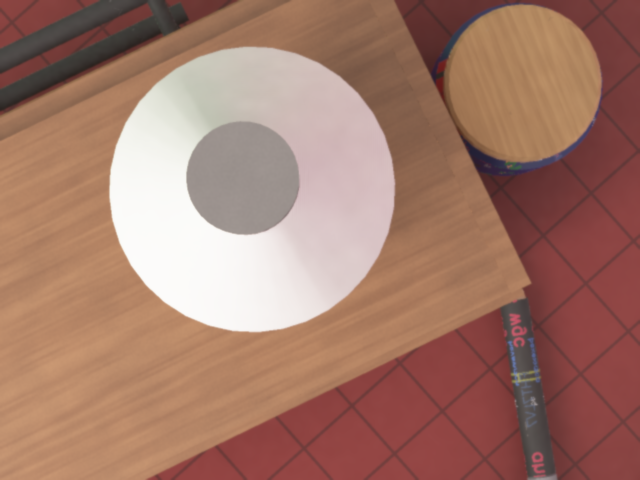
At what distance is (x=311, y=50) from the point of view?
777mm

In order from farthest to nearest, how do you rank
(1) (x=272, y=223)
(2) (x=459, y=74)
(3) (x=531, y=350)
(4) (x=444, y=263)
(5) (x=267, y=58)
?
1. (3) (x=531, y=350)
2. (2) (x=459, y=74)
3. (4) (x=444, y=263)
4. (5) (x=267, y=58)
5. (1) (x=272, y=223)

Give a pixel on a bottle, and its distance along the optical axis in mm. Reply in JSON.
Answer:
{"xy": [252, 189], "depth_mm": 466}

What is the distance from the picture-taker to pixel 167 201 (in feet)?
1.659

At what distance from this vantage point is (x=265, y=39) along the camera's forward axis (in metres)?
0.777

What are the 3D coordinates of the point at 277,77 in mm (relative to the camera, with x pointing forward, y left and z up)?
(525, 13, 48)

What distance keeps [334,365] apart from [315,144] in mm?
285

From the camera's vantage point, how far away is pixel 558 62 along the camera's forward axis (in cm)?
90.2

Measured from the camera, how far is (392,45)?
2.549ft

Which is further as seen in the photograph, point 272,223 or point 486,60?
point 486,60

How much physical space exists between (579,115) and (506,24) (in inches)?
2.35

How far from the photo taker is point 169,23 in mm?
832

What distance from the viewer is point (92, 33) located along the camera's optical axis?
1000mm

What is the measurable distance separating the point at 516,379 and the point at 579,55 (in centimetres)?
19.3

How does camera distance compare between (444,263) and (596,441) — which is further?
(596,441)

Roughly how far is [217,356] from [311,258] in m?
0.269

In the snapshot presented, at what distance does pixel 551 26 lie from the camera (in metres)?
0.903

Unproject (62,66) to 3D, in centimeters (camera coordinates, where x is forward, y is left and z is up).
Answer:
(93.6, 13.7, 9.2)
